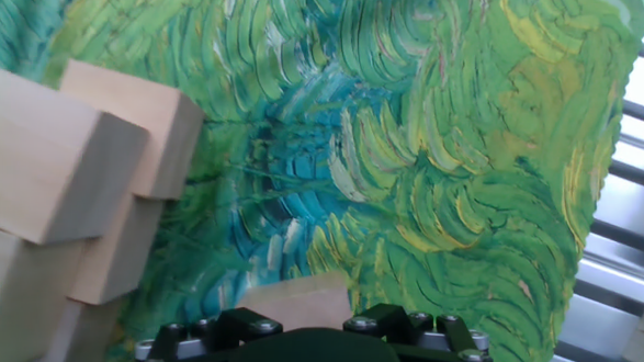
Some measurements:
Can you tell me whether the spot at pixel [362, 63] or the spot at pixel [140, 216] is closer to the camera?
spot at pixel [140, 216]
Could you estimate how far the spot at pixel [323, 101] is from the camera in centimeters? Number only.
31.5
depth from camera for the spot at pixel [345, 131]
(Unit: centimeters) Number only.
31.4
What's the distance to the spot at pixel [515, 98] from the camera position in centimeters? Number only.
31.6
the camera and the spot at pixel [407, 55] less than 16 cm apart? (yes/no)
No.
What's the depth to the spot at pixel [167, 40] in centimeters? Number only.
31.5
